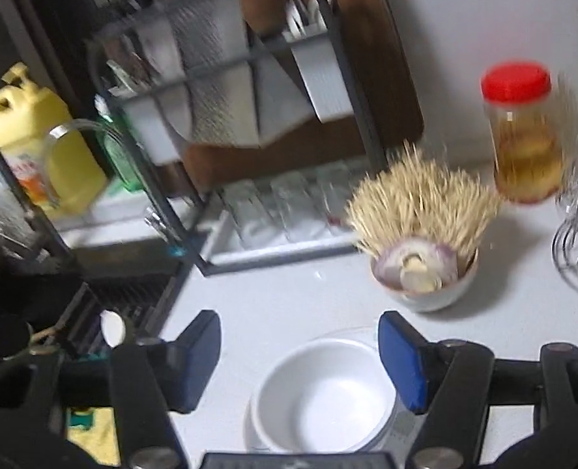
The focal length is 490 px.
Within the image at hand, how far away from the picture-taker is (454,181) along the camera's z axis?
518 mm

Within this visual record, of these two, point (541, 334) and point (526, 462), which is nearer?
point (526, 462)

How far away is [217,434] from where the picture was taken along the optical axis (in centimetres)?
48.5

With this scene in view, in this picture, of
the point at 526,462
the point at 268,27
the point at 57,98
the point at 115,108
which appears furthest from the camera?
the point at 57,98

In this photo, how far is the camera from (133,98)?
548 millimetres

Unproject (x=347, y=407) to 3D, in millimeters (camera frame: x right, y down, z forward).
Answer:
(53, 158, 418)

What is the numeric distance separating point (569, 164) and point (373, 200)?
236 millimetres

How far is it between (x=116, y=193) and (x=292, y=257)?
19.19 inches

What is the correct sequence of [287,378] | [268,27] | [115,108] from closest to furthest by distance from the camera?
[287,378] < [268,27] < [115,108]

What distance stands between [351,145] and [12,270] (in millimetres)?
835

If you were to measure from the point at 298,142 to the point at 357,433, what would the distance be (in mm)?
394

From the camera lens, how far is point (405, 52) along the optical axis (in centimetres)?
60.8

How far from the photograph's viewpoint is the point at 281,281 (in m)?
0.651

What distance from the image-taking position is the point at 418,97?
0.644 m

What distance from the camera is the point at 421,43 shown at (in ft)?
1.952

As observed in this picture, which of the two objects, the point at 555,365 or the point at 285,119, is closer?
the point at 555,365

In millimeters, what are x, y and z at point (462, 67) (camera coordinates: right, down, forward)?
(237, -226, 600)

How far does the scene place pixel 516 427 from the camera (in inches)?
14.41

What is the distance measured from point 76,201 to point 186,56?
1.820ft

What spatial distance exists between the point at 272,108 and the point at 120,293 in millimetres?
486

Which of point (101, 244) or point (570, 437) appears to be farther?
point (101, 244)

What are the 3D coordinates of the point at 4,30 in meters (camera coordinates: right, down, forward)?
(-0.629, -0.438, 0.856)

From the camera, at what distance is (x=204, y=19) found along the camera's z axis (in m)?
0.481
